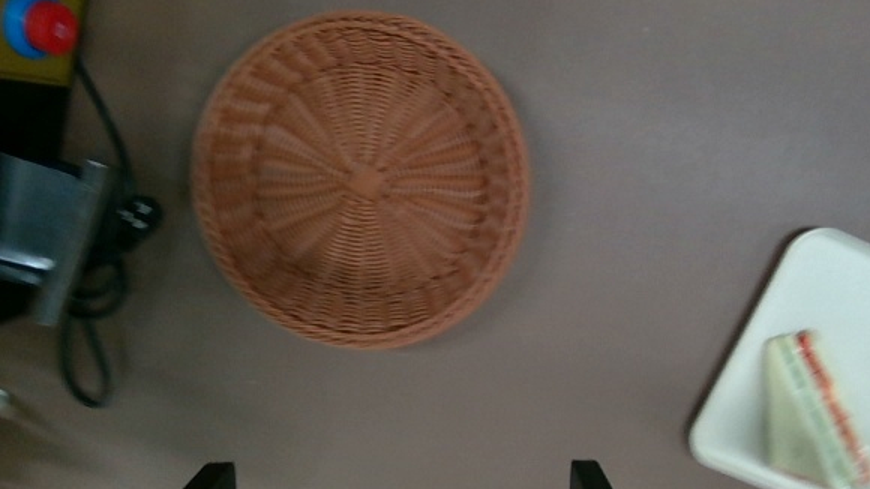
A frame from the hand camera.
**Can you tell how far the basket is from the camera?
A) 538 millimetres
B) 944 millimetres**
A

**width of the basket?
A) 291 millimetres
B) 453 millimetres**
A

